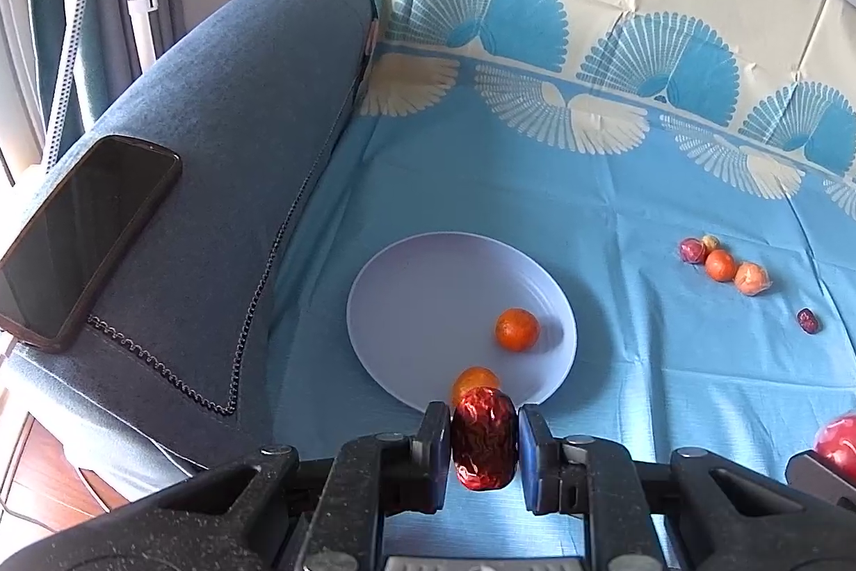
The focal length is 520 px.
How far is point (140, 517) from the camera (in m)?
0.06
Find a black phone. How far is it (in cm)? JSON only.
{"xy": [43, 282], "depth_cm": 21.1}
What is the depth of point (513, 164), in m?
0.62
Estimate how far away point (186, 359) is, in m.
0.27
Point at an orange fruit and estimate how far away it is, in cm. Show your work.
Pixel: (519, 329)
Opposite edges: (495, 330), (539, 330)
Size in pixels = 539 - 495 = 44 px
True size ~ 3.7 cm
Distance = focal length * true size / size in pixels = 520 * 3.7 / 44 = 43.7 cm
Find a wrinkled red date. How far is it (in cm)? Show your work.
Pixel: (484, 420)
Opposite edges: (484, 387), (484, 489)
Size in pixels = 489 - 387 = 102 px
True size ~ 2.8 cm
Distance = focal length * true size / size in pixels = 520 * 2.8 / 102 = 14.3 cm
